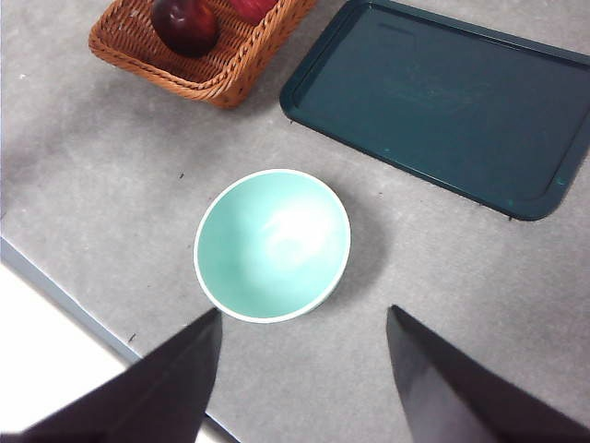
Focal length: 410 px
Question: How far does the hand have to reach forward to get level with the basket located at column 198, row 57 (centimetres)? Tell me briefly.
Answer: Still 39.0 centimetres.

Question: How far apart sideways are the gripper tips and the basket, and in what direction (centimetres)? Tell me briefly.
Answer: Should be 11.4 centimetres left.

